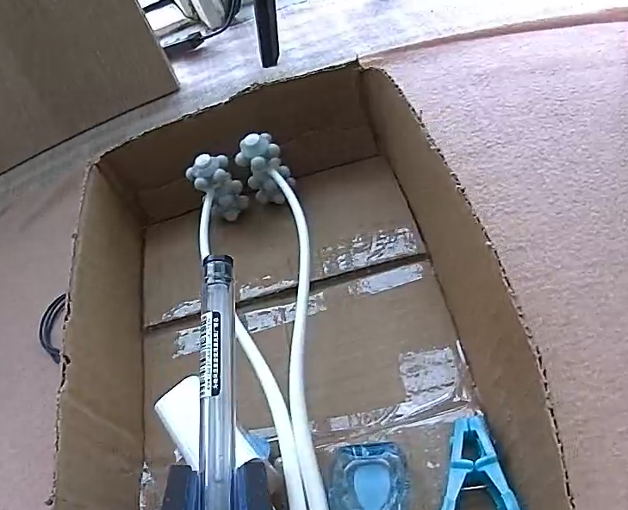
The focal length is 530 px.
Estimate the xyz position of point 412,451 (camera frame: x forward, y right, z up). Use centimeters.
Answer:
(20.3, 4.2, -7.8)

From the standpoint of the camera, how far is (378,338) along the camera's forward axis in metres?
0.24

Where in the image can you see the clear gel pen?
[214,435]

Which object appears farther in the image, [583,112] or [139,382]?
[583,112]

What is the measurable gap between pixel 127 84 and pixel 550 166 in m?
0.33

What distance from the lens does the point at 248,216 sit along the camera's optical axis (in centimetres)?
30.5

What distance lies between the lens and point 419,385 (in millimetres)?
223

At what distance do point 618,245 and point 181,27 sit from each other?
1.466 ft

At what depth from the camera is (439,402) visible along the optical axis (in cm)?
21.5

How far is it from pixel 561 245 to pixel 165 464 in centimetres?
22.4

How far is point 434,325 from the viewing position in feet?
0.79

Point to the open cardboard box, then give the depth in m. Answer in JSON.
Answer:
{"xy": [497, 280], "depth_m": 0.181}

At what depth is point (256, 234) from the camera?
11.64 inches

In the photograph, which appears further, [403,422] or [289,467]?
[403,422]

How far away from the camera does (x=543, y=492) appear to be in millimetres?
146

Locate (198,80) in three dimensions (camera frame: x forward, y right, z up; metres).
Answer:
(0.435, -0.093, 0.153)

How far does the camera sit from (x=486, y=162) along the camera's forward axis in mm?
300

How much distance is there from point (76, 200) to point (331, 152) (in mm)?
197

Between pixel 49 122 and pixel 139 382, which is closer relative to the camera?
pixel 139 382
